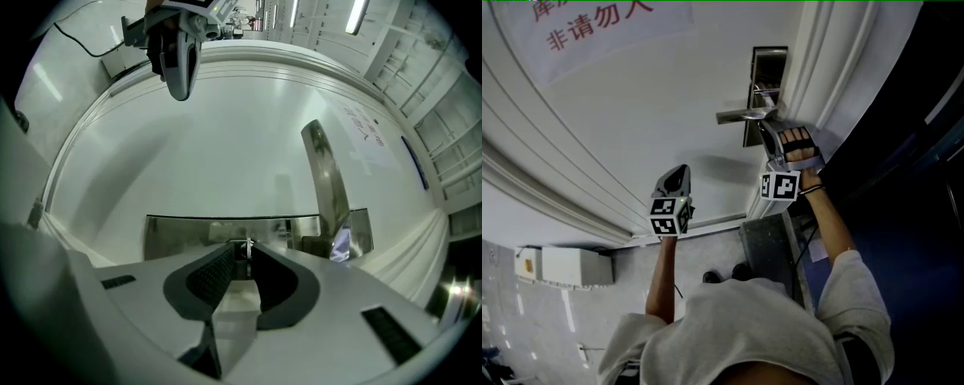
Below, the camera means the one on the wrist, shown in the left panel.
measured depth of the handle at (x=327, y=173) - 8.1cm
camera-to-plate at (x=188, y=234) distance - 12.5cm
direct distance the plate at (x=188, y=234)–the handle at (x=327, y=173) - 15.4cm
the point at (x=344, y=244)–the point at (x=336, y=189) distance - 4.3cm
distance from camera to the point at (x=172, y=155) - 17.0cm
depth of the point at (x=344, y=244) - 6.5cm
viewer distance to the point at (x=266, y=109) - 20.8cm
